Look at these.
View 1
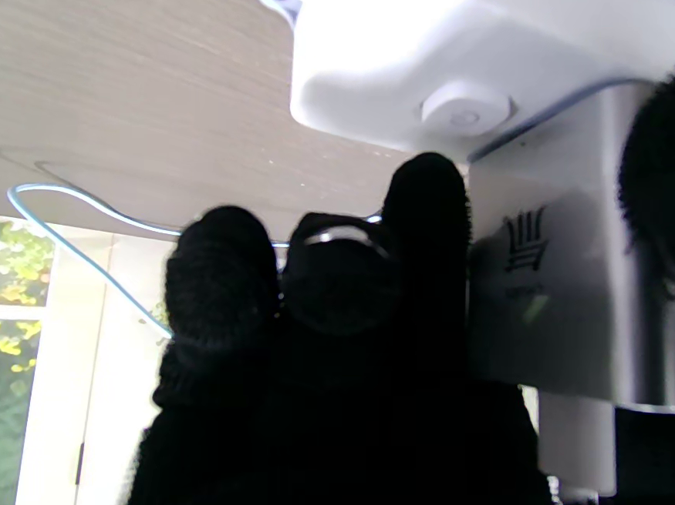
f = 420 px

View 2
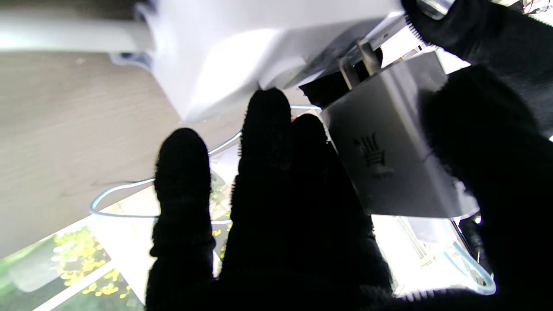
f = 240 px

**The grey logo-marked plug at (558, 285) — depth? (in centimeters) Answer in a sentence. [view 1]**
The distance between the lens and the grey logo-marked plug at (558, 285) is 7.6 centimeters.

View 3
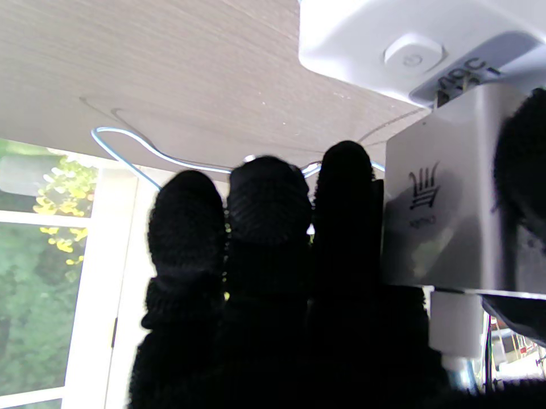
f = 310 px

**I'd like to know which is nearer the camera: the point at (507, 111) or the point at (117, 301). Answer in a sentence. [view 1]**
Of the two, the point at (507, 111) and the point at (117, 301), the one nearest the camera is the point at (507, 111).

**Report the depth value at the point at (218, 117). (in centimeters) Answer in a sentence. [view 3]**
The estimated depth of the point at (218, 117) from the camera is 22.5 centimeters.

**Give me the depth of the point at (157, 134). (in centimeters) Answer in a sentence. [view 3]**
The point at (157, 134) has a depth from the camera of 27.4 centimeters.

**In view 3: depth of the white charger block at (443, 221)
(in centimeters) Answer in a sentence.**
The camera sees the white charger block at (443, 221) at a depth of 8.0 centimeters.

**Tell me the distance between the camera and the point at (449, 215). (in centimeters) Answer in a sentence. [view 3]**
Judging by eye, the point at (449, 215) is 7.9 centimeters from the camera.

